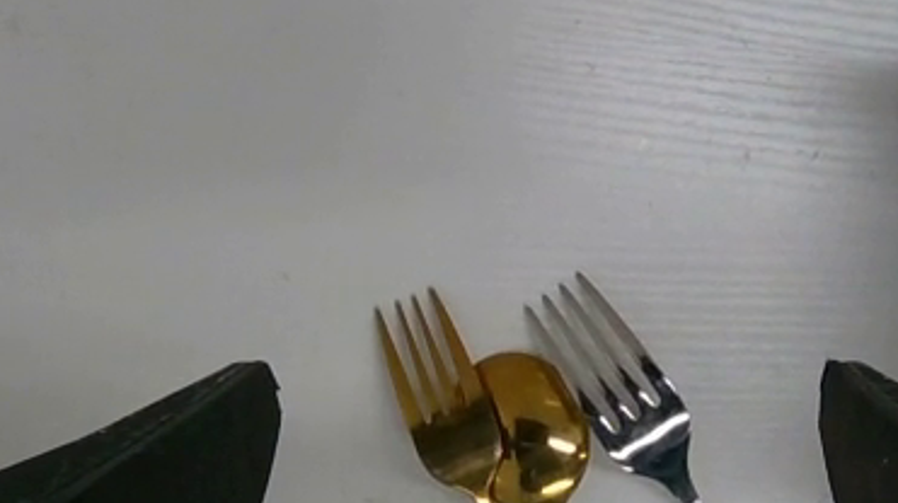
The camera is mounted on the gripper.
How far away is the silver fork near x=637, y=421 from the hand's fingertips?
A) 20.8 centimetres
B) 13.8 centimetres
B)

Is the separation between the gold spoon and the tool tip below 20 centimetres?
A) No
B) Yes
B)

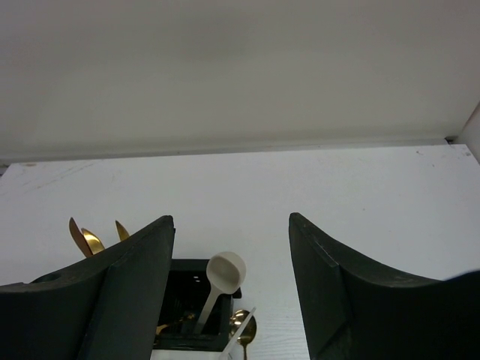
How far away is the gold spoon near x=247, y=337 from the hand's fingertips?
A) 35.2 centimetres
B) 53.4 centimetres
A)

